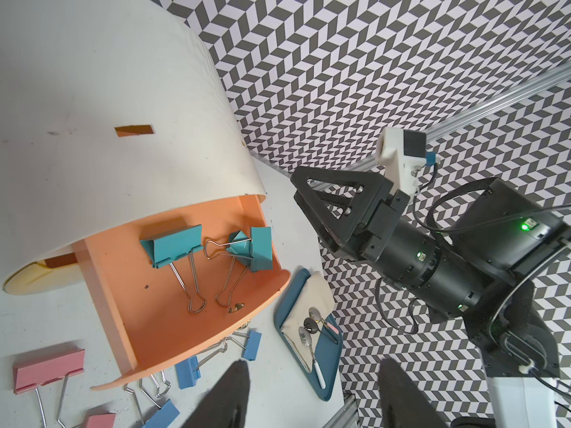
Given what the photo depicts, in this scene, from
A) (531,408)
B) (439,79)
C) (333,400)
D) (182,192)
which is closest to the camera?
(182,192)

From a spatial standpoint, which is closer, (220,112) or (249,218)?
(220,112)

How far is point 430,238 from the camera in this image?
0.226 metres

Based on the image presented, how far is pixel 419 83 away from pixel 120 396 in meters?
0.843

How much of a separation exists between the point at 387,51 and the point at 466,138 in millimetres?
408

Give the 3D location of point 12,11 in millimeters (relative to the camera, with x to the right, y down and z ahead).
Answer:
(-167, -116, 166)

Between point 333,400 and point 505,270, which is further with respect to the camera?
point 333,400

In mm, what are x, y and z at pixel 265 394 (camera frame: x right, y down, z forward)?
(-43, 367, 503)

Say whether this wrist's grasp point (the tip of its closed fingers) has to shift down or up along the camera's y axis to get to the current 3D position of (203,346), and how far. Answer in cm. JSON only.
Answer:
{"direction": "down", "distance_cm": 3.8}

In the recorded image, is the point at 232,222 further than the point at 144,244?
Yes

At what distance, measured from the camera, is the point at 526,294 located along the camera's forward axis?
199mm

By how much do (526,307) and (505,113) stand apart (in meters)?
0.734

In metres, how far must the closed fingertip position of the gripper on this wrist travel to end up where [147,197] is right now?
0.146

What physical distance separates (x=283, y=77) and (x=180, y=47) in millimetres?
351

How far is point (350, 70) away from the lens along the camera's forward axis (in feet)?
1.814

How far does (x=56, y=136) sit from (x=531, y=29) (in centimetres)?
85.8

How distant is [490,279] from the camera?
8.15 inches

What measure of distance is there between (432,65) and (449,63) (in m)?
0.044

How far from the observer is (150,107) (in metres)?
0.191

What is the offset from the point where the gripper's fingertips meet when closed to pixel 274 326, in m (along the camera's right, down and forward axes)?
(-0.030, 0.209, 0.494)

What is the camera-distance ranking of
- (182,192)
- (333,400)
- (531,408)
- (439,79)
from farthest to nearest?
(333,400) → (439,79) → (531,408) → (182,192)

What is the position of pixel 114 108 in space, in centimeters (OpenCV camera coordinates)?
(-11.8, -6.8, 17.7)

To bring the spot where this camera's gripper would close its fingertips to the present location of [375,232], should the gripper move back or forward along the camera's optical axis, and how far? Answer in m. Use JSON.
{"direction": "forward", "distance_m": 0.108}

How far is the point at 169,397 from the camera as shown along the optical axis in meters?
0.089

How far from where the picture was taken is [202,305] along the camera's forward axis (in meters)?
0.251

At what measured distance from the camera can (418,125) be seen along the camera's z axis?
30.40 inches

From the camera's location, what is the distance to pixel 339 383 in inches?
29.29
